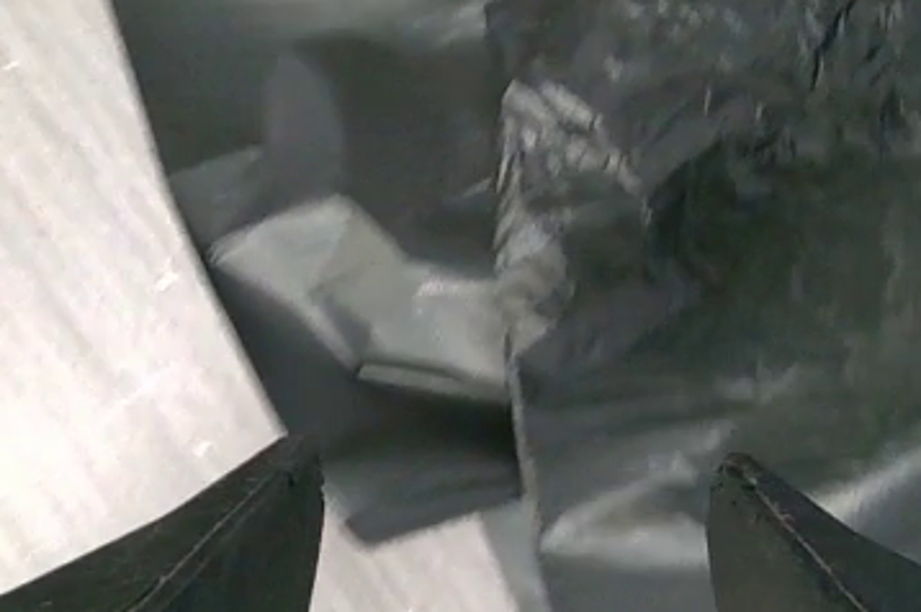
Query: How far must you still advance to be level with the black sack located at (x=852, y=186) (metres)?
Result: Around 0.085 m forward.
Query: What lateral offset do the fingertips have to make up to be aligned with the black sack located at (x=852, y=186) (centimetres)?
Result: Should be 7.3 cm right.
